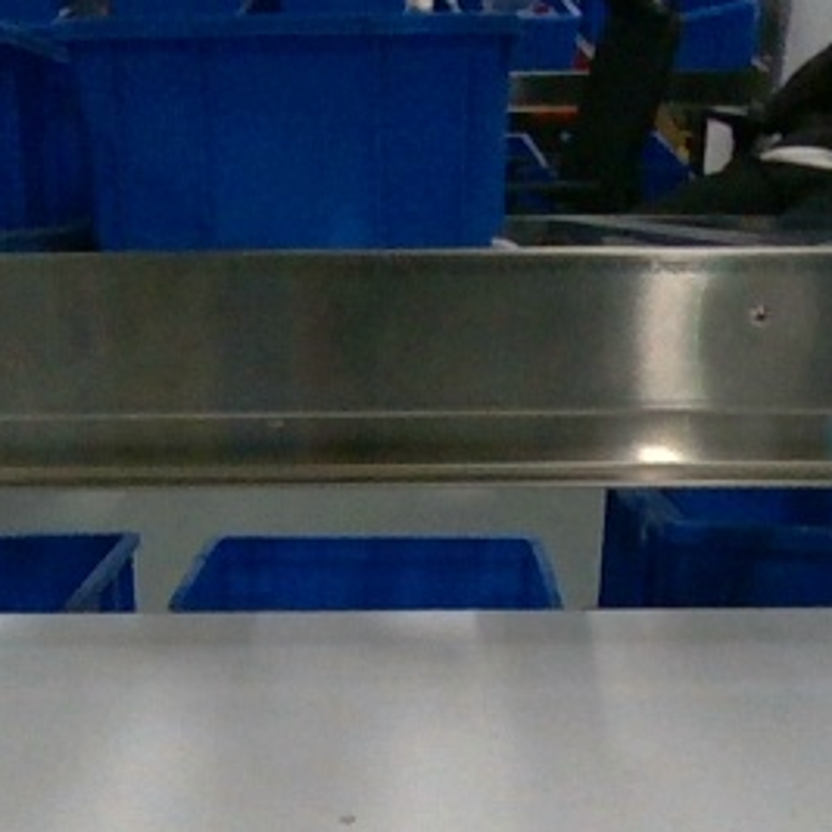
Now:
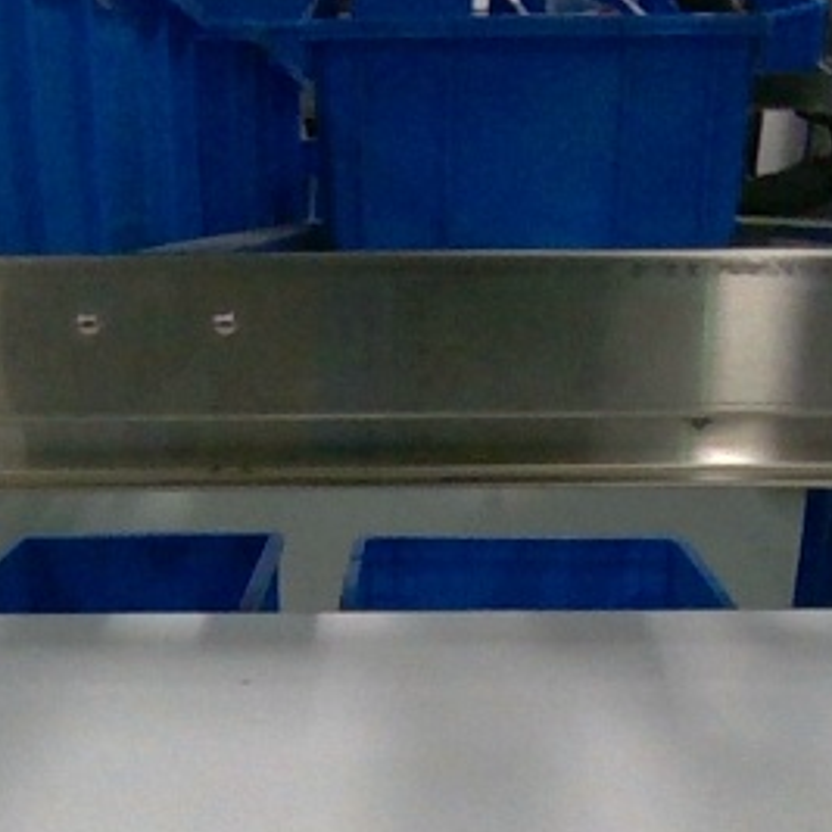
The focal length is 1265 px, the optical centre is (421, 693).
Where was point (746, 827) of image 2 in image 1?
[246, 828]
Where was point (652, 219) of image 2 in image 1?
[417, 219]
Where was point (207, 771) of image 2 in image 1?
out of view
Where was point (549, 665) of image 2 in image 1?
[145, 665]
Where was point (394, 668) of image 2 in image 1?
out of view
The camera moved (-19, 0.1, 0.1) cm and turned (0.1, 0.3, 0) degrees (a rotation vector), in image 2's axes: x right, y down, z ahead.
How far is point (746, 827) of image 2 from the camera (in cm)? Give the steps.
Same point in image 1: (246, 828)
Lens distortion: small
With the camera's turn undone = (246, 828) rotated by (-0.1, -0.3, 0) degrees = (239, 830)
Disparity in x = 239 - 746 = -507 px
Pixels from centre = 239 - 421 = -182 px
Depth = (focal length * move right - pixels from centre * move ahead) / disparity = (1265 * (-19) - (-182) * 0.1) / (-507) = (-24035 - (-18.2)) / (-507) = -24016.8 / (-507) = 47.4 cm
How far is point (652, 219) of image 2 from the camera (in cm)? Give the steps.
Same point in image 1: (417, 219)
Lens distortion: small
With the camera's turn undone = (417, 219) rotated by (-0.1, -0.3, 0) degrees = (410, 222)
Disparity in x = 410 - 652 = -242 px
Pixels from centre = 410 - 421 = -11 px
Depth = (focal length * move right - pixels from centre * move ahead) / disparity = (1265 * (-19) - (-11) * 0.1) / (-242) = (-24035 - (-1.1)) / (-242) = -24033.9 / (-242) = 99.3 cm
